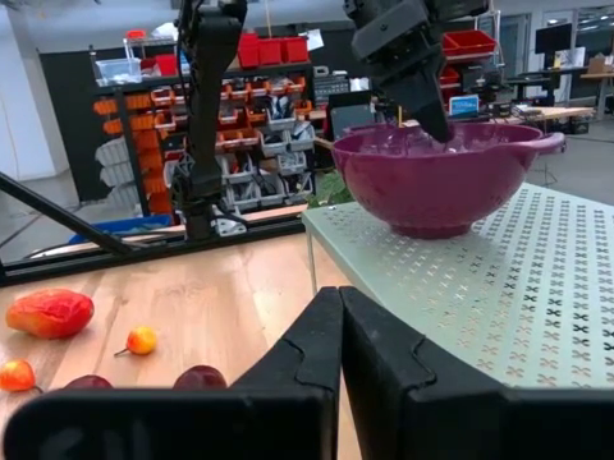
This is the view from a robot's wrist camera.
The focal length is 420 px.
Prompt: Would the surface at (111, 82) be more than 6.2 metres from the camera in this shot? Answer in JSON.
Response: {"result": false}

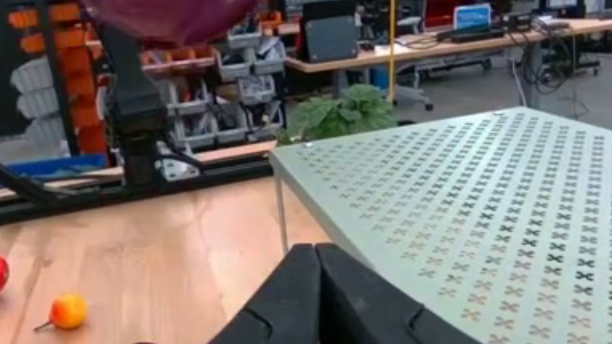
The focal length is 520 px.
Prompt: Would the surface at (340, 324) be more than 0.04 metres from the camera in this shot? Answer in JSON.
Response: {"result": true}

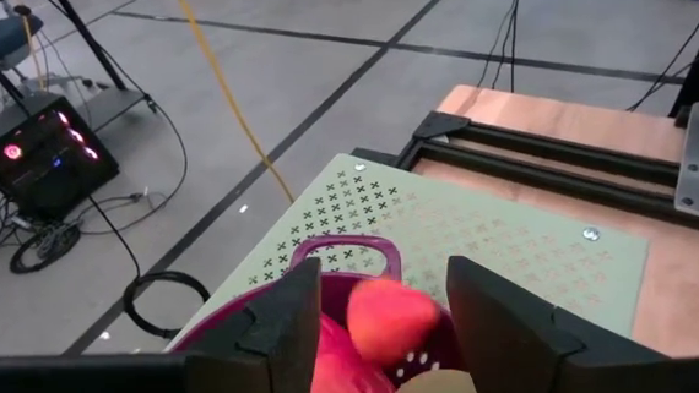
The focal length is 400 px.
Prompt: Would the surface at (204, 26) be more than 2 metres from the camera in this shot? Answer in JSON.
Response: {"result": true}

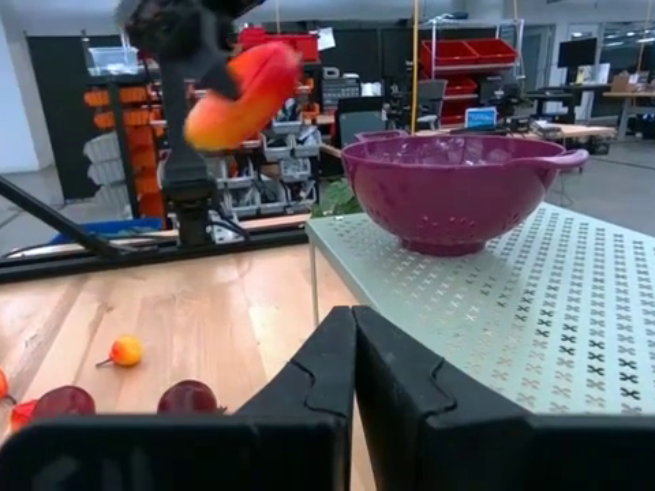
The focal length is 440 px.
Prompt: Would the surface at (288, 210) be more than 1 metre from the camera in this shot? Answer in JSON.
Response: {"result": true}

